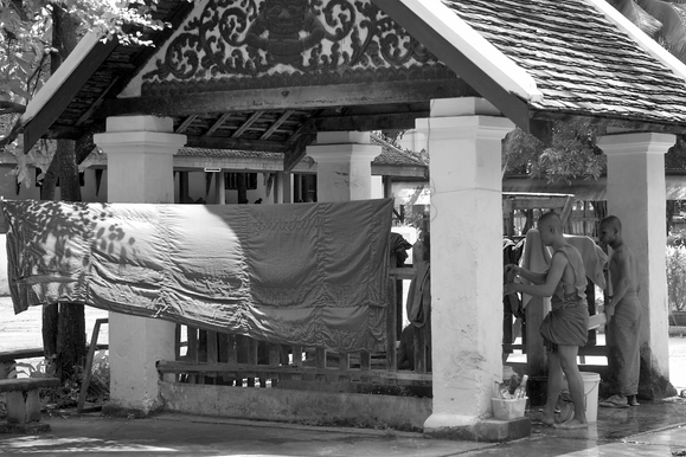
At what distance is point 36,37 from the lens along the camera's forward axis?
10.8 meters

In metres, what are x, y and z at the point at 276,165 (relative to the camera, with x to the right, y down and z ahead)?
(-1.74, -1.67, 31.91)

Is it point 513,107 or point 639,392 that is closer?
point 513,107

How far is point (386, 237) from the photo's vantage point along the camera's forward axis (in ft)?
33.7

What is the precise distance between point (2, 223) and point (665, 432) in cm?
2695

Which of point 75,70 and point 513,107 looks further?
point 75,70

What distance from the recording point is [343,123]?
45.2 feet

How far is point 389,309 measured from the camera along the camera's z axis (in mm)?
10514

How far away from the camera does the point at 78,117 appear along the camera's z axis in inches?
477

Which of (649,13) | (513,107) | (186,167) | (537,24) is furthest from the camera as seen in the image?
(649,13)

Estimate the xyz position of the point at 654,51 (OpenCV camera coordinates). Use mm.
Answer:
(3161, -1797, 12325)

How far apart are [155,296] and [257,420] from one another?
153 centimetres

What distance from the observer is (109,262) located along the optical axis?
10991 millimetres

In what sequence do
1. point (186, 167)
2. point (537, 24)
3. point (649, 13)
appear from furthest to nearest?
point (649, 13) → point (186, 167) → point (537, 24)

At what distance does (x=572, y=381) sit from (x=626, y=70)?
3.05 meters

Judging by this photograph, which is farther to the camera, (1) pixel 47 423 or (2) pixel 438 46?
(1) pixel 47 423

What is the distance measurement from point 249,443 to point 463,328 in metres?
2.03

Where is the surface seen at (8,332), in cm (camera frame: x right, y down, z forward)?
(-645, 200, 2345)

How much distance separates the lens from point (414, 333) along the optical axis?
1076 cm

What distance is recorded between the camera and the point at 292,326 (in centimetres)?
1060

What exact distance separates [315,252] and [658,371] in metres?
4.10

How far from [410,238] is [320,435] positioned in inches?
1059

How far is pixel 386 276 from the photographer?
33.8 ft
